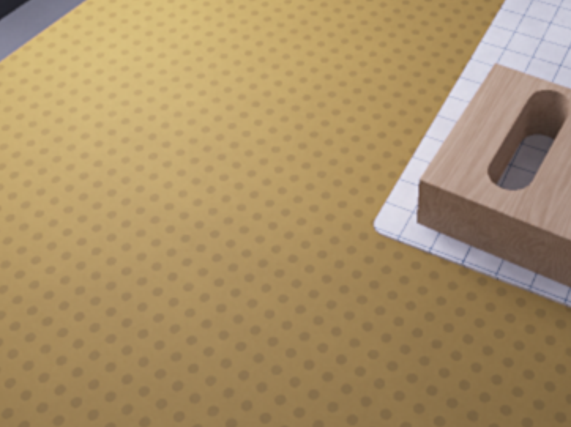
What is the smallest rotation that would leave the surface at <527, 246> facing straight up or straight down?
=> 90°
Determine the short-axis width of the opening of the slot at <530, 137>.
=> 35 mm
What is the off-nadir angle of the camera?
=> 38°
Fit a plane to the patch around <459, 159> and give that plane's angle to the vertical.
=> 90°
